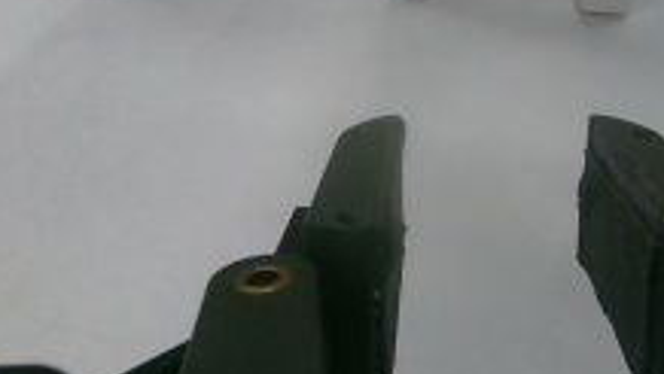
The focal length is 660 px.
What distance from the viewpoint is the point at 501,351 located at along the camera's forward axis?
0.551ft

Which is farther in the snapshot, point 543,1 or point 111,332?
point 543,1

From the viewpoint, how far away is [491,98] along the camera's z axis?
0.714 ft

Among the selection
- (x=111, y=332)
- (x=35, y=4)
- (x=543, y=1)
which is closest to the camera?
(x=111, y=332)

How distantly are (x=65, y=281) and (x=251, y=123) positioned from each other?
0.242ft

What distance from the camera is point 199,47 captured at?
0.867 ft

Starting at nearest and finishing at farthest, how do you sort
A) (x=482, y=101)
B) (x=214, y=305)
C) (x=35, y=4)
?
(x=214, y=305), (x=482, y=101), (x=35, y=4)

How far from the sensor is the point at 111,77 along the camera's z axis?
0.26 meters

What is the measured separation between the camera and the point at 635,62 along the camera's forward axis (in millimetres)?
214

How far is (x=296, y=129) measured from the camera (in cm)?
22.8

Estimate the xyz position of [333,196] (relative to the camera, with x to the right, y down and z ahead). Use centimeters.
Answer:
(0.1, 0.1, 8.1)

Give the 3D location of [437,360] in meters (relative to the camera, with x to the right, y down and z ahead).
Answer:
(0.027, 0.044, 0.171)

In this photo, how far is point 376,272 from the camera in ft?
0.24

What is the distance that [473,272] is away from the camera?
0.18 m

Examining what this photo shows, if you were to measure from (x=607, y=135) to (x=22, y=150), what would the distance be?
21.7 cm

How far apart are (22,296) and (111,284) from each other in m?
0.03

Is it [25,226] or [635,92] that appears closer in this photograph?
[635,92]

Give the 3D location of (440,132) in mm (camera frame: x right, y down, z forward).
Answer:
(36, -18, 214)

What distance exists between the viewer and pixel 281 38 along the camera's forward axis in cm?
25.8

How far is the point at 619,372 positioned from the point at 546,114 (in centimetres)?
8.6

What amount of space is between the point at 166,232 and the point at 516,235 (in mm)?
106

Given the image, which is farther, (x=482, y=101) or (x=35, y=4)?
(x=35, y=4)

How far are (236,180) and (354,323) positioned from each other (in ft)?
0.49
